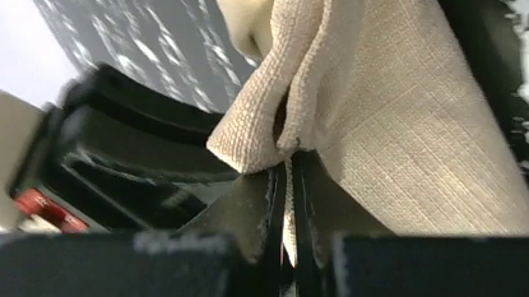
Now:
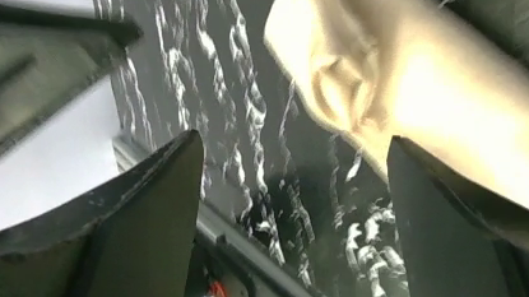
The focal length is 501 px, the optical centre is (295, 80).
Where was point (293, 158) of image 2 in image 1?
hidden
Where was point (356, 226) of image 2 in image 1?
hidden
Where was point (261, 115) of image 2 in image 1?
hidden
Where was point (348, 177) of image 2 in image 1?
hidden
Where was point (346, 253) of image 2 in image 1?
hidden
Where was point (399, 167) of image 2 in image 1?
on the gripper
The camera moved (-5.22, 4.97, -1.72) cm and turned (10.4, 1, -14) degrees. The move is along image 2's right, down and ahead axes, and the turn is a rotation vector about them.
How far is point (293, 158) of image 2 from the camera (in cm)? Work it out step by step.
Same point in image 1: hidden, so can't triangulate
Estimated depth: about 35.1 cm
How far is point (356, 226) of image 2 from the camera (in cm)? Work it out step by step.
Same point in image 1: hidden, so can't triangulate
Estimated depth: about 31.2 cm
